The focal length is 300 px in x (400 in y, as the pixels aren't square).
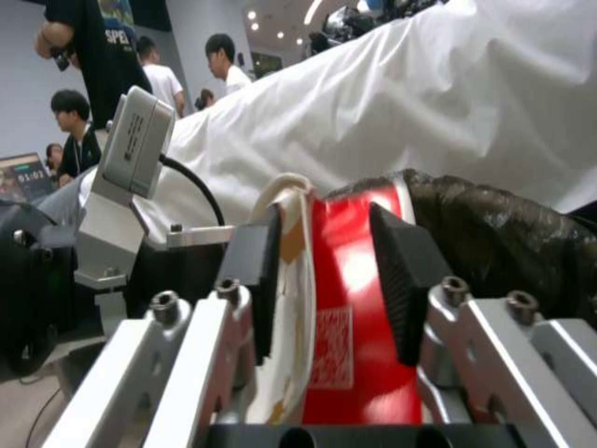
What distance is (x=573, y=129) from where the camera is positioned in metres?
0.26

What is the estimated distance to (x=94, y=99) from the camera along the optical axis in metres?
1.36

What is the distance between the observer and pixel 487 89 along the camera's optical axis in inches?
11.14

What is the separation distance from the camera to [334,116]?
35.5 cm

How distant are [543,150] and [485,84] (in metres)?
0.07

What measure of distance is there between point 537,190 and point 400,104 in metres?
0.14

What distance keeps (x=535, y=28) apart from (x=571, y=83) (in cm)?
4.6

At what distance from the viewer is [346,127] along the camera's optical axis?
0.35 m

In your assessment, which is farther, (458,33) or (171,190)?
(171,190)

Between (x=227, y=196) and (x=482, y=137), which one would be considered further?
(x=227, y=196)

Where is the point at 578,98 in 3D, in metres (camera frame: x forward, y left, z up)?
(0.255, -0.234, 0.081)

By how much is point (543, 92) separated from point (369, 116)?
154mm

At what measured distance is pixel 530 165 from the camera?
278 mm

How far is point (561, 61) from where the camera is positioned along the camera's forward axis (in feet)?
0.83

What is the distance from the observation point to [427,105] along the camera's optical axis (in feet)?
1.02

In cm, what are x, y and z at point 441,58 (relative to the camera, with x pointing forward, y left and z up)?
(30.6, -14.2, 12.7)
